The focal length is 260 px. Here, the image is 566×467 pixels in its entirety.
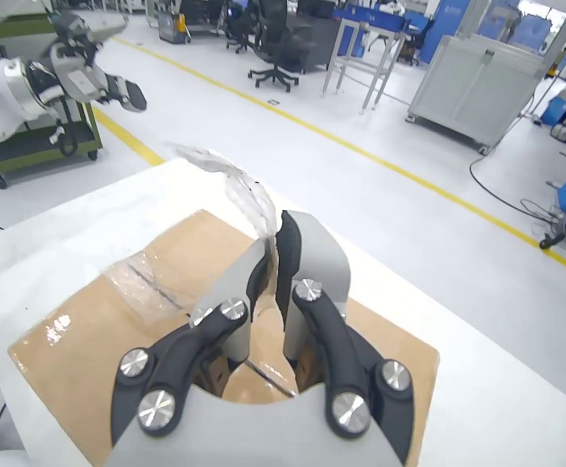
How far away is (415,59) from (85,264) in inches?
267.57

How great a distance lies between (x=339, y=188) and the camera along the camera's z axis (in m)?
1.870

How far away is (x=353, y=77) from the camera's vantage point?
156.07 inches

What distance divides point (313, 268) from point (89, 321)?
0.225 m

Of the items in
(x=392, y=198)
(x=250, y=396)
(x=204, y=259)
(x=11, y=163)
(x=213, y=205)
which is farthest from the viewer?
(x=392, y=198)

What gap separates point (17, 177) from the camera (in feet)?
4.375

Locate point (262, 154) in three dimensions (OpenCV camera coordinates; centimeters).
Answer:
(-18.4, -60.0, 199.4)

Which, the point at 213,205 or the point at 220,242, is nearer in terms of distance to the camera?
the point at 220,242

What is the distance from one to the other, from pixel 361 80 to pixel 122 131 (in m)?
3.444

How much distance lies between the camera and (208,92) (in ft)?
8.693

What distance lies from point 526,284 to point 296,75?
10.898 feet

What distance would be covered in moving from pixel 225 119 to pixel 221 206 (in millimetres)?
1997

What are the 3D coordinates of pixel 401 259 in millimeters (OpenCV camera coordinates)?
(653, 156, 1501)

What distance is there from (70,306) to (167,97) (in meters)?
2.746

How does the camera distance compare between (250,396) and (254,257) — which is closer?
(254,257)

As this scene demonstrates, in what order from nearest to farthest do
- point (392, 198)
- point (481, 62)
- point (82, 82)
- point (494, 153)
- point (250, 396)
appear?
point (250, 396)
point (82, 82)
point (392, 198)
point (481, 62)
point (494, 153)

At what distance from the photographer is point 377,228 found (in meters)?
1.645

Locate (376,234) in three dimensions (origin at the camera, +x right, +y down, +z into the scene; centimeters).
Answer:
(55.1, 1.4, 160.8)

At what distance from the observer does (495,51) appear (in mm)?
2382

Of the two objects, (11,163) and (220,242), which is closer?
(220,242)

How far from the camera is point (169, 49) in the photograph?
3.547 metres

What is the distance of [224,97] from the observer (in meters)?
2.644

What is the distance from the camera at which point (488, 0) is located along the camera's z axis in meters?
2.404
